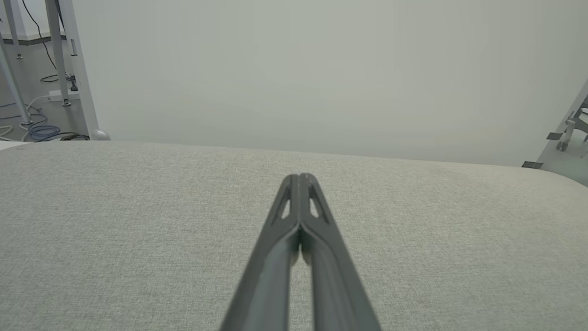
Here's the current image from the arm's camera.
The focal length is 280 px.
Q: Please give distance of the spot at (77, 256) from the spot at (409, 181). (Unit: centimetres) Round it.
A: 41 centimetres
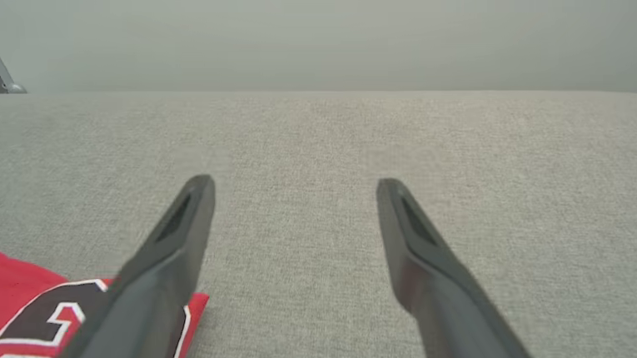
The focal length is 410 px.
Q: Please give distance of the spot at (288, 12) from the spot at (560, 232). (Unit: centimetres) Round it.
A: 47 centimetres
